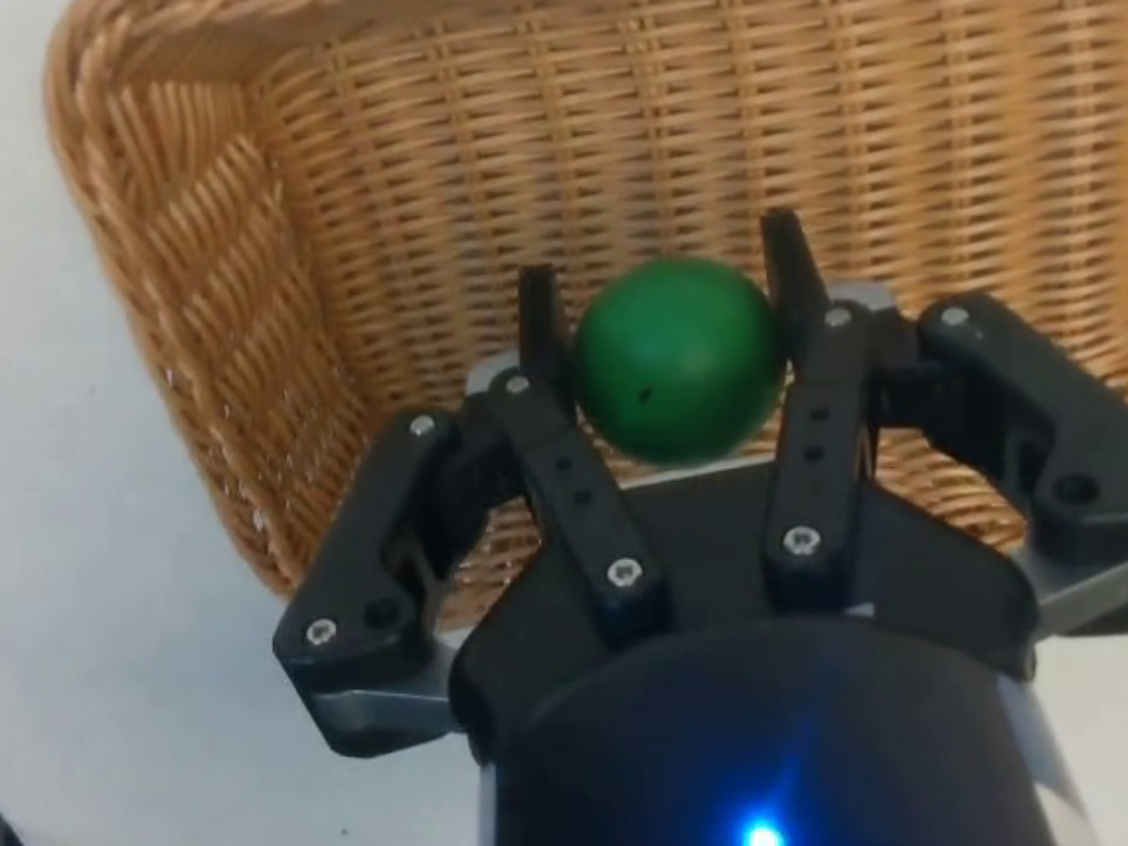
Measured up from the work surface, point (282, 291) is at 2.3 centimeters.
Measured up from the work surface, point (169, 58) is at 4.6 centimeters.
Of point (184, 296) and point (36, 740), point (36, 740) is lower.
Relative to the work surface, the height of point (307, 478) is 4.2 centimeters.
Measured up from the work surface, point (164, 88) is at 4.1 centimeters.
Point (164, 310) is 6.2 centimeters above the work surface.
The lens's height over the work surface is 30.9 centimeters.
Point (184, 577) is 0.0 centimeters above the work surface.
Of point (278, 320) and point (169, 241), point (278, 320) is lower.
